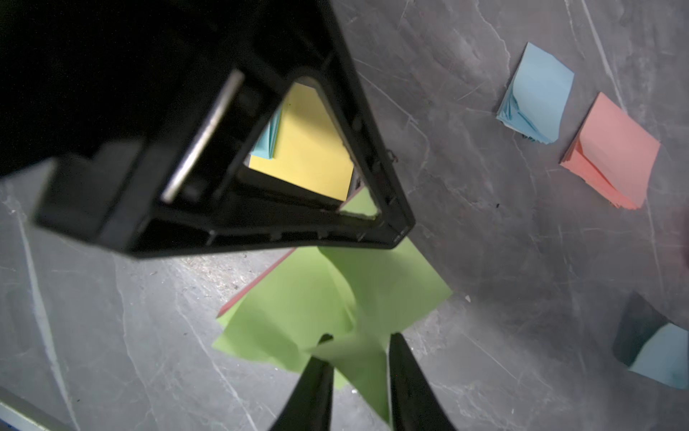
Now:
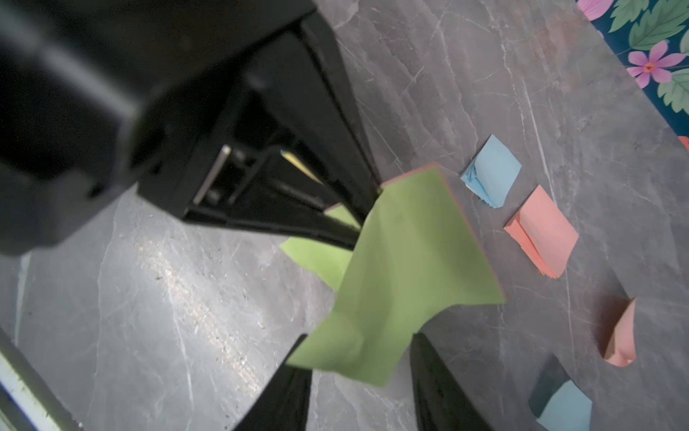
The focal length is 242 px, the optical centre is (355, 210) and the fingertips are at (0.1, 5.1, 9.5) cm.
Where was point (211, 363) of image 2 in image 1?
[268, 400]
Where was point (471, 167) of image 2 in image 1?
[508, 98]
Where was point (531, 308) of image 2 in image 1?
[605, 250]
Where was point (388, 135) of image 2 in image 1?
[392, 89]
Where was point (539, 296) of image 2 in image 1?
[614, 233]
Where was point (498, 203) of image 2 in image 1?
[551, 136]
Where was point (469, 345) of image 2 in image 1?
[536, 310]
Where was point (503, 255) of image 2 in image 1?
[563, 198]
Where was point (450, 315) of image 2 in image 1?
[509, 284]
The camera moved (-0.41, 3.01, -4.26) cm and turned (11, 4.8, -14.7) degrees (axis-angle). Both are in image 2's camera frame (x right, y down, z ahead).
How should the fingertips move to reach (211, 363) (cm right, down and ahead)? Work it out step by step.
Match in image 1: (268, 400)
Lens distortion: small
Corrected for the turn = (268, 400) rotated by (-11, -4.8, 14.7) degrees = (160, 461)
Disparity in y = 461 − 363 = 98 px
Pixels from centre = 461 − 210 = 251 px
Depth = (focal length × move down − pixels from centre × move ahead) ÷ disparity = (242 × 3.01 − 251 × (-4.26)) ÷ 98 = (728.42 − (-1069.26)) ÷ 98 = 1797.68 ÷ 98 = 18.3 cm
Right of the camera ≈ -10.9 cm
Down from the camera ≈ 10.8 cm
From the fingertips = (right, down, depth) − fingertips = (-10.9, 10.8, 18.3) − (0.1, 5.1, 9.5) = (-11.0, 5.7, 8.8) cm
Would the fingertips close on that exact spot? no
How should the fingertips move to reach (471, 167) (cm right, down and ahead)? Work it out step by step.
Match in image 1: (508, 98)
Lens distortion: small, but non-square pixels can throw off triangulation
Depth by eye ≈ 26.5 cm
Right of the camera ≈ 12.6 cm
Down from the camera ≈ -4.4 cm
From the fingertips = (right, down, depth) − fingertips = (12.6, -4.4, 26.5) − (0.1, 5.1, 9.5) = (12.5, -9.5, 17.0) cm
Would the fingertips close on that exact spot? no
